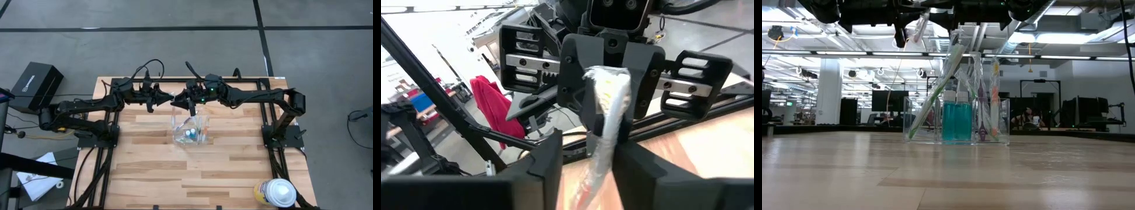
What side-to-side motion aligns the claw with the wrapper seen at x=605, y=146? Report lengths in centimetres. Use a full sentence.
The side offset from the fingertips to the wrapper seen at x=605, y=146 works out to 0.8 cm right.
